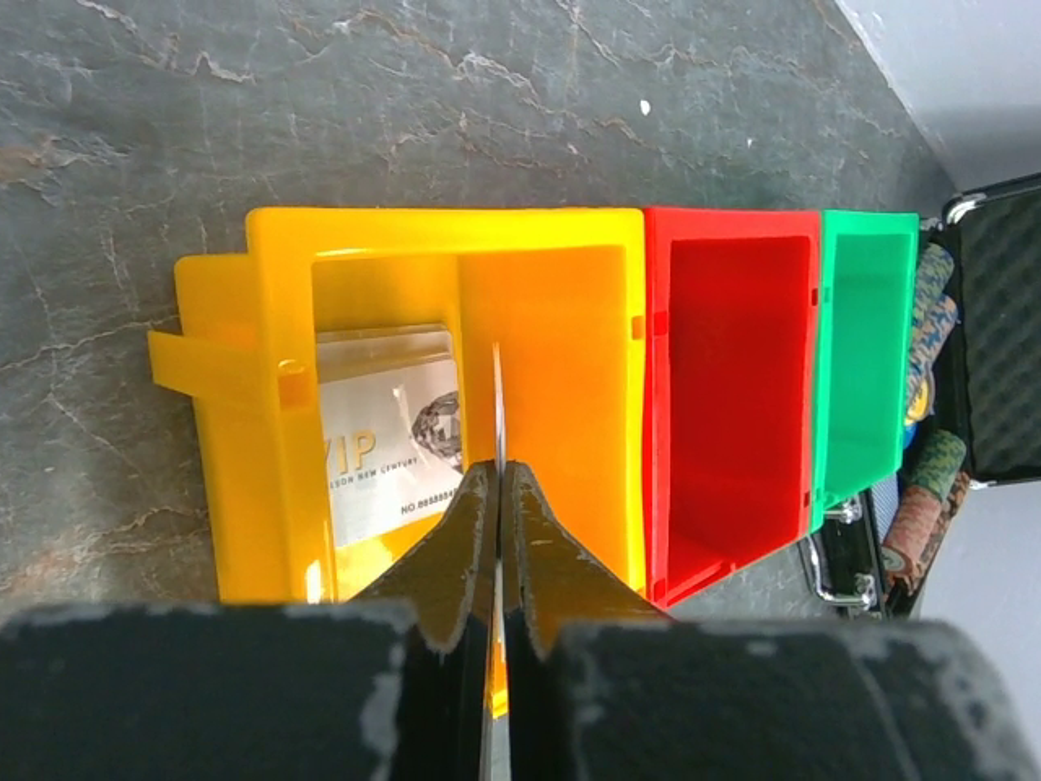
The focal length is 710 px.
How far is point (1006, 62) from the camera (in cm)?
47.2
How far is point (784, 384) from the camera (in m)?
0.301
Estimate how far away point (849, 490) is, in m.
0.409
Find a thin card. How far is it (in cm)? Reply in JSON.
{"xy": [496, 391], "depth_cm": 23.7}
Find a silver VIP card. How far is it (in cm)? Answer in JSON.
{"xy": [383, 430], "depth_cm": 22.8}
